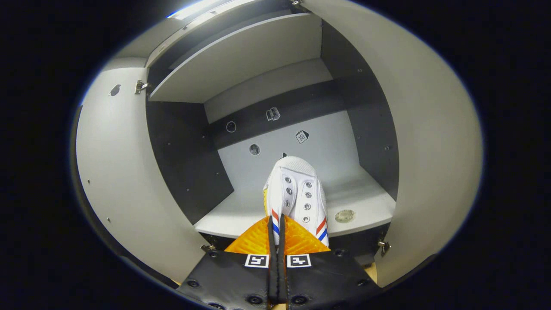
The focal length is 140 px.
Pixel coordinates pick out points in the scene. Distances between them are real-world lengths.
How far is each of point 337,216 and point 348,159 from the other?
240mm

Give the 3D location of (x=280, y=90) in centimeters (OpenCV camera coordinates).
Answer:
(1.0, -23.6, 37.6)

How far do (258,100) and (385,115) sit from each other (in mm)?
359

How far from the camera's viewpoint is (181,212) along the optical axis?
10.53 inches

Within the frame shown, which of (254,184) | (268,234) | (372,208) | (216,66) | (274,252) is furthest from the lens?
(254,184)

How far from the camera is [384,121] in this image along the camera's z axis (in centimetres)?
16.1

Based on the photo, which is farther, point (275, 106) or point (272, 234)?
point (275, 106)

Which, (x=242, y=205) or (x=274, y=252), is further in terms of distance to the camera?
(x=242, y=205)

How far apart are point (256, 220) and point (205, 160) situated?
0.921 ft

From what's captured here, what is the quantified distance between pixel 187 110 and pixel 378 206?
0.608 m

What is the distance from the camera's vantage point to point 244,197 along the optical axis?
44.8 cm

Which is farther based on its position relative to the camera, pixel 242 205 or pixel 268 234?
pixel 242 205

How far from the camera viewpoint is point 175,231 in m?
0.220

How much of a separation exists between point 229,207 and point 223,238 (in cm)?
13.0

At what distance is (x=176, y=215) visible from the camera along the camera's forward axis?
9.74 inches

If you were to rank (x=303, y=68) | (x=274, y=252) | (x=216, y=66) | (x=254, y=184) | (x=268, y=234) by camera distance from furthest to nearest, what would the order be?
(x=254, y=184) → (x=303, y=68) → (x=216, y=66) → (x=268, y=234) → (x=274, y=252)

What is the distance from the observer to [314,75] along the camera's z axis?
33.8 centimetres

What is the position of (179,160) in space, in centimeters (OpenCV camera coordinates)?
(-27.3, 0.8, 31.7)

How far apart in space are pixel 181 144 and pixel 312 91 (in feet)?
1.412

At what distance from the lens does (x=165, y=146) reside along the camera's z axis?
276 millimetres

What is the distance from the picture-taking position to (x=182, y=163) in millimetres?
326

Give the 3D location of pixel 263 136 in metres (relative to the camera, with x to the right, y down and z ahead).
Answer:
(-0.043, -0.078, 0.432)

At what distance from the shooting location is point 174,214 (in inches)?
9.57
